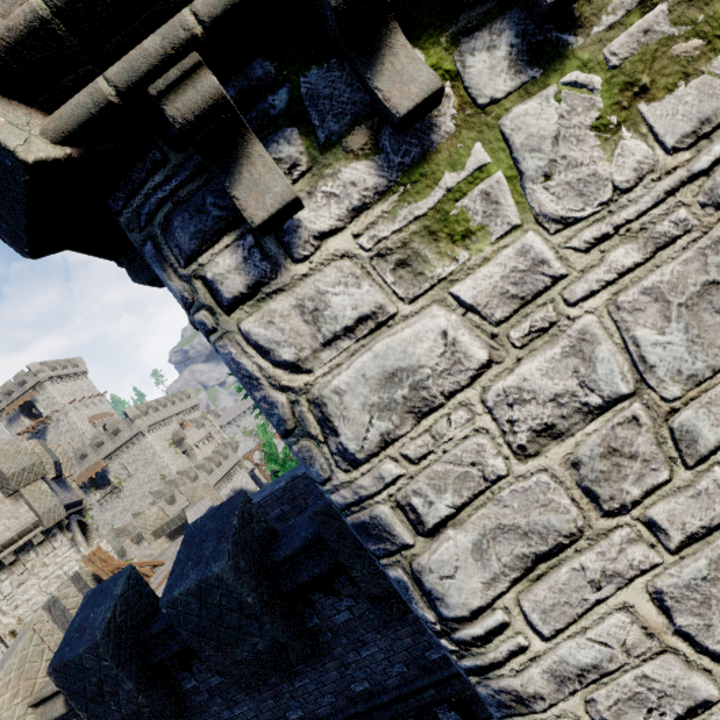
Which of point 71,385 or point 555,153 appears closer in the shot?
point 555,153

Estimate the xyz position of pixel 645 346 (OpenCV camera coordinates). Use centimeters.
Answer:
(176, -8, 262)

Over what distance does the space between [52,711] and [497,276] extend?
10.5m

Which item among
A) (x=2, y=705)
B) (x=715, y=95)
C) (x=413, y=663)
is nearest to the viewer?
(x=715, y=95)

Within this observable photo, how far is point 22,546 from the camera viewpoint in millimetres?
16609

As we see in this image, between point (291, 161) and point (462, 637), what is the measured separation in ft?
10.6

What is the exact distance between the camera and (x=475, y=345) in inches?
105

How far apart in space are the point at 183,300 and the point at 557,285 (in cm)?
233

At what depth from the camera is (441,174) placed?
2.58 m

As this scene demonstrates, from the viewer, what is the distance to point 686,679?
110 inches

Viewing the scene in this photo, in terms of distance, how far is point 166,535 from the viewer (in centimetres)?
2211

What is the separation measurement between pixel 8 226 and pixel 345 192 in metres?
1.97

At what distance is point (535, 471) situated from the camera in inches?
107

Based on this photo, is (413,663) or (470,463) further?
(413,663)

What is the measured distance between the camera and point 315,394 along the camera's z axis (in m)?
2.71

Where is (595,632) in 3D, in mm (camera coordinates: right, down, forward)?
(1532, 1769, 2779)

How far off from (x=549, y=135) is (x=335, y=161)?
127 centimetres

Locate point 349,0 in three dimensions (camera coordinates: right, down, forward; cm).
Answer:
(-5, -182, 222)

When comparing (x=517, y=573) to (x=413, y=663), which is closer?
(x=517, y=573)

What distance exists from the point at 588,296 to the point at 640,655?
2365 mm

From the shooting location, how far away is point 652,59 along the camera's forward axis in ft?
8.18

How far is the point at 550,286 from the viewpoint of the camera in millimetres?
2613

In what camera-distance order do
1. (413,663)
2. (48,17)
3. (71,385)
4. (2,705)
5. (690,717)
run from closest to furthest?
1. (48,17)
2. (690,717)
3. (413,663)
4. (2,705)
5. (71,385)
